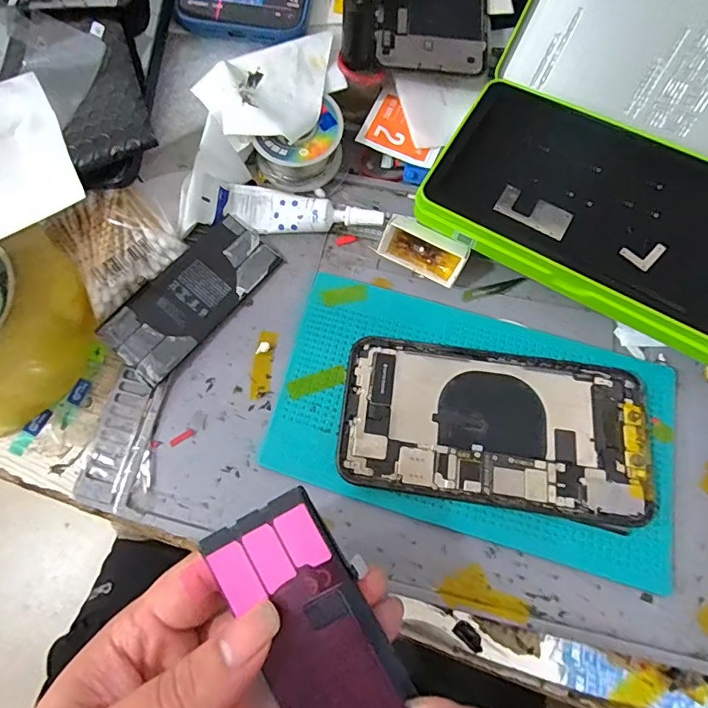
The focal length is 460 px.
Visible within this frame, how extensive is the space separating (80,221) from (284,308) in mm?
124

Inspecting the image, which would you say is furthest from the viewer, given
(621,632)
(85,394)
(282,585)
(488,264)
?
(488,264)

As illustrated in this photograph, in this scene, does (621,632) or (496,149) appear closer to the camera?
(621,632)

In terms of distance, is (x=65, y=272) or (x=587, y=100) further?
(x=587, y=100)

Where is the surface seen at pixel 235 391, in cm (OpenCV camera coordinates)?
(-6.5, 1.8, 25.0)

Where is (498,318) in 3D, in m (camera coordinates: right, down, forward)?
(0.081, -0.022, 0.266)

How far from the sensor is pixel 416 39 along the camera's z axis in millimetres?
271

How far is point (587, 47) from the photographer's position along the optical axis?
0.261 m

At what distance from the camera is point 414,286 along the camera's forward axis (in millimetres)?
270

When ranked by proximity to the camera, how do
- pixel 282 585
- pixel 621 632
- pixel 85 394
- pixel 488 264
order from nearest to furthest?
1. pixel 282 585
2. pixel 621 632
3. pixel 85 394
4. pixel 488 264

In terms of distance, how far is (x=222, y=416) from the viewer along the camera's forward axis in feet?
0.808

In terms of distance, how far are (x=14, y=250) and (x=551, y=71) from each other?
1.056ft

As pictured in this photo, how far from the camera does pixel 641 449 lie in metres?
0.239

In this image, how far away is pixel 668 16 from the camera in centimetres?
24.4

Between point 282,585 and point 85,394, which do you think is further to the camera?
point 85,394

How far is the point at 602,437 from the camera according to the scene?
24.3 cm

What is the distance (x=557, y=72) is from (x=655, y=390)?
19.3cm

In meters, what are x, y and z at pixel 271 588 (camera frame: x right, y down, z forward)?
(-0.030, 0.082, 0.175)

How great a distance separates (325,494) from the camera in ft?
0.778

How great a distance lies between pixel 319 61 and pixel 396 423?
218 millimetres

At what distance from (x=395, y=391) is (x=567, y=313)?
4.41 inches

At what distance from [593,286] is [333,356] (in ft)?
0.460

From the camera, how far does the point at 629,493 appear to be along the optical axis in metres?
0.233
